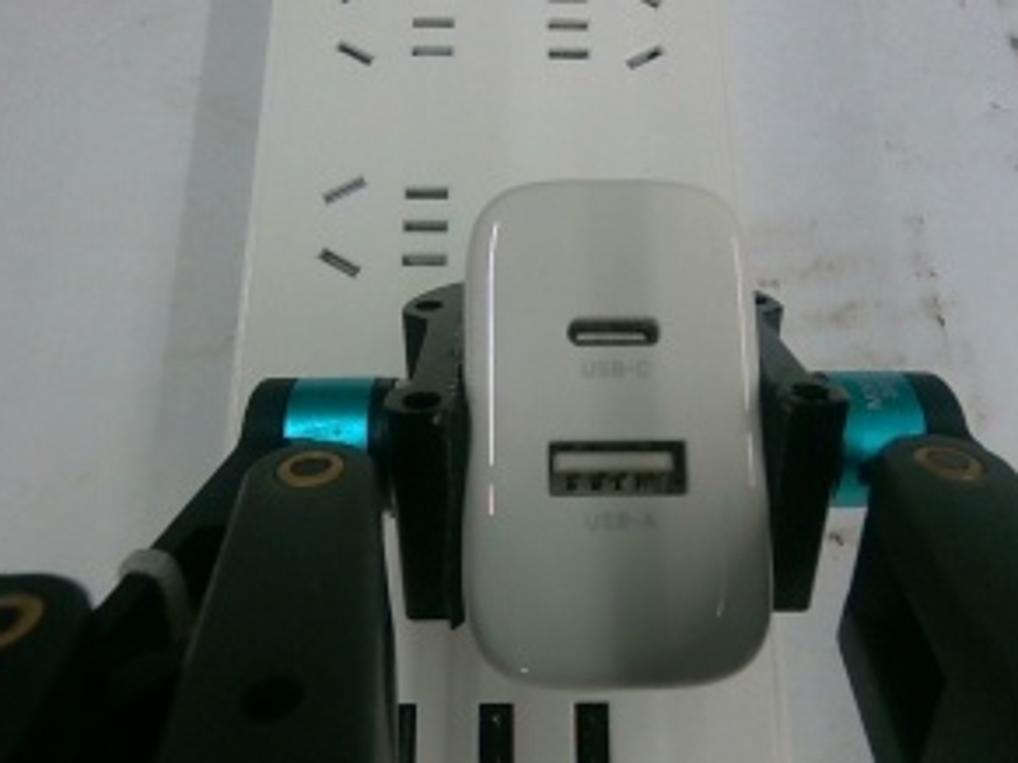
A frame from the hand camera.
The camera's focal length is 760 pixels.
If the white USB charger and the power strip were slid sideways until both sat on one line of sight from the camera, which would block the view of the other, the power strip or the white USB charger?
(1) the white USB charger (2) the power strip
(1)
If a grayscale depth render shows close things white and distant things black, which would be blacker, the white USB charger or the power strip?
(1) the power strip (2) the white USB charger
(1)
